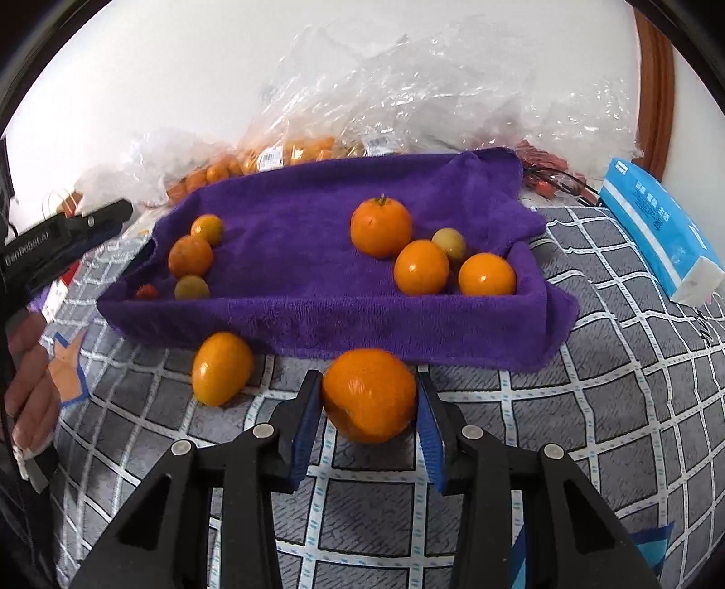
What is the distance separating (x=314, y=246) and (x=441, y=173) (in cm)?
14.0

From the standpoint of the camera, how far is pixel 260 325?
13.6cm

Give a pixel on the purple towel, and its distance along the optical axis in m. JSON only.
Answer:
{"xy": [316, 313], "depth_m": 0.127}

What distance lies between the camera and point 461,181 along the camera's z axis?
22.3 centimetres

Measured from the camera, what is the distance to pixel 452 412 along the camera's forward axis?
0.295 ft

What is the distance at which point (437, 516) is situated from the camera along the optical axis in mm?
87

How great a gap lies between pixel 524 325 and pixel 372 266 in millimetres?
107

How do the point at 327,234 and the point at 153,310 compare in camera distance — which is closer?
the point at 153,310

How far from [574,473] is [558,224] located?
0.227 metres

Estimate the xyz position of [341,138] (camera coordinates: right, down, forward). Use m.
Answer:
(-0.034, -0.217, 0.308)

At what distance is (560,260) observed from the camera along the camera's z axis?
0.165 meters

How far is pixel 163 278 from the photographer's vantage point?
0.214 m

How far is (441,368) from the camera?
5.35 inches

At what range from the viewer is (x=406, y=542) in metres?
0.081

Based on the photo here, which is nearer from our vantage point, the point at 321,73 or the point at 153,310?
the point at 153,310

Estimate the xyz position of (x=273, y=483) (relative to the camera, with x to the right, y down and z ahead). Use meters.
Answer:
(-0.027, 0.049, 0.064)

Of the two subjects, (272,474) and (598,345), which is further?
(598,345)

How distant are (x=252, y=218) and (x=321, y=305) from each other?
0.637 feet
